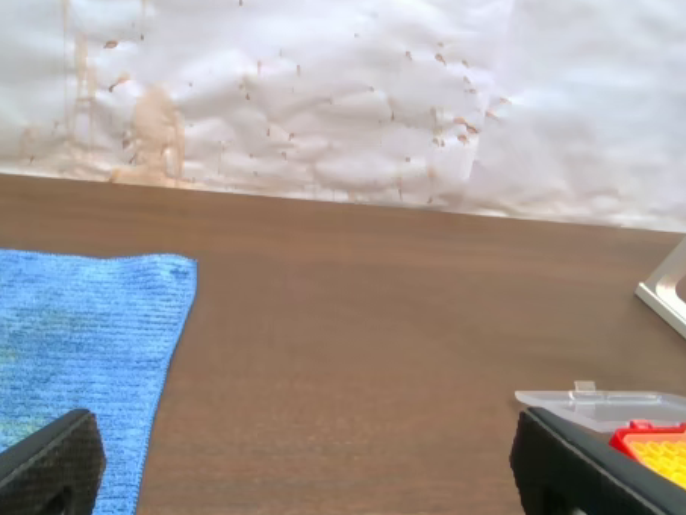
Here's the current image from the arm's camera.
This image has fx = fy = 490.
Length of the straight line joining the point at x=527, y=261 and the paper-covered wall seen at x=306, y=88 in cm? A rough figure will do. Around 31cm
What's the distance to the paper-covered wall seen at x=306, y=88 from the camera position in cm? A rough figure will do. Around 56cm
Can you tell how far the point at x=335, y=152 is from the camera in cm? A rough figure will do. Around 60cm
